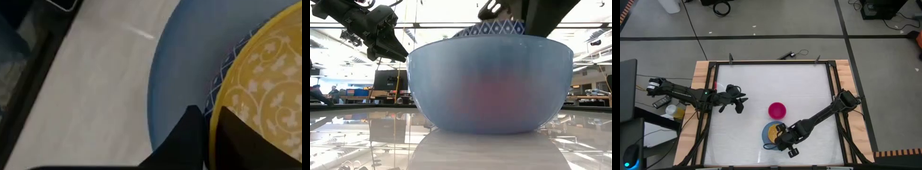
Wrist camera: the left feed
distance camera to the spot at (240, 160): 6 centimetres
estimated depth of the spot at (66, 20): 20 centimetres
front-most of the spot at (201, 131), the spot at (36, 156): the spot at (201, 131)
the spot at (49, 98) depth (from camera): 21 centimetres
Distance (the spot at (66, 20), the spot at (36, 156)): 11 centimetres
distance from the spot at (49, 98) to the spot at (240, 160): 18 centimetres
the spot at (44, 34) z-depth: 21 centimetres
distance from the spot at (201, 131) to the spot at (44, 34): 18 centimetres
